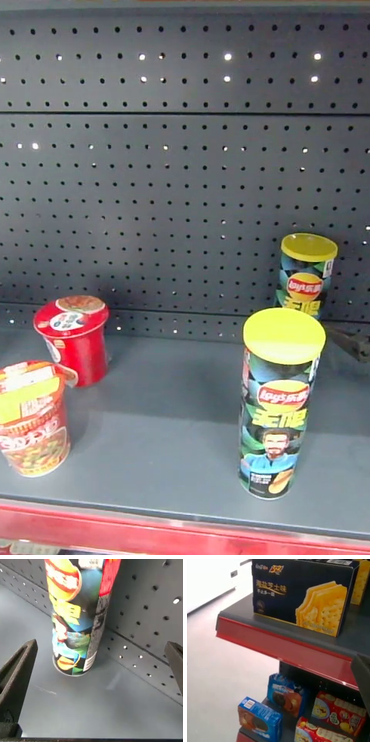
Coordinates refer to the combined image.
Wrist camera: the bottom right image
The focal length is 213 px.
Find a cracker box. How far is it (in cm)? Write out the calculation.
Pixel: (304, 591)
Opposite edges: (252, 587), (350, 599)
Apparent size = sqrt((350 - 252)^2 + (599 - 587)^2) = 99 px
Real size ≈ 15.5 cm
Distance from the camera = focal length * real size / apparent size = 213 * 15.5 / 99 = 33.3 cm
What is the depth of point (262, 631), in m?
0.35
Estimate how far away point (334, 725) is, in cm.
64.5
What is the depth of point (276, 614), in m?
0.36
